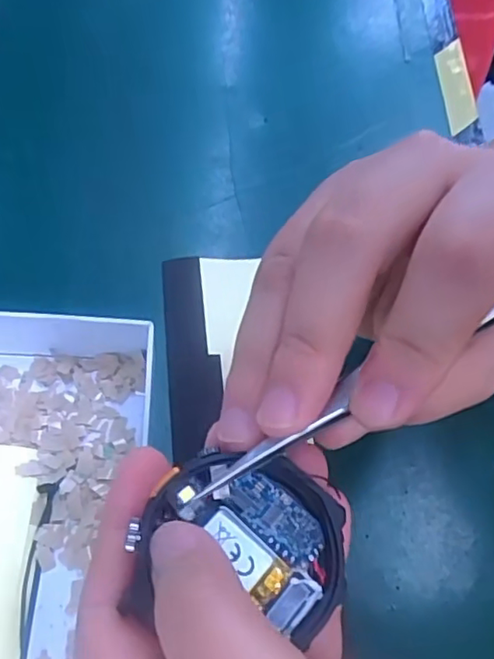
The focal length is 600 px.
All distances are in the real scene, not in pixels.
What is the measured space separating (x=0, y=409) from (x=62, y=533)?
58mm

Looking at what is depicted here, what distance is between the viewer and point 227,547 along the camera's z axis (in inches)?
5.28

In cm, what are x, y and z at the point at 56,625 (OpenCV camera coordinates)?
(-6.5, 10.1, 18.6)

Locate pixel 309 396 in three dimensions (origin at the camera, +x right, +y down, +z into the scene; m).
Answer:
(0.013, 0.016, 0.134)

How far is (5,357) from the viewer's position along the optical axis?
243 millimetres

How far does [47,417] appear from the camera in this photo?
0.228m

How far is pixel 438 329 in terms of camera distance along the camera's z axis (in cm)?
12.8

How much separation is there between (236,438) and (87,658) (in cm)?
6.0

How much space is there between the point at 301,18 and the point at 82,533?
50.3 cm

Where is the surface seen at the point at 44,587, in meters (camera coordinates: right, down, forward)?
(-0.071, 0.091, 0.193)

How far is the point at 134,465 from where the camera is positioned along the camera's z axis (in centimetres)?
14.7

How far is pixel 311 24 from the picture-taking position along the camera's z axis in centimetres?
57.5

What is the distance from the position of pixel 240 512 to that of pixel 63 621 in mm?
94

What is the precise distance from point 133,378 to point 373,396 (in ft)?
0.428

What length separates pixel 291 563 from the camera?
0.136 meters

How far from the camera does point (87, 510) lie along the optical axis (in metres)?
0.208

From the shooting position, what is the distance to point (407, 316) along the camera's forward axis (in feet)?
0.427
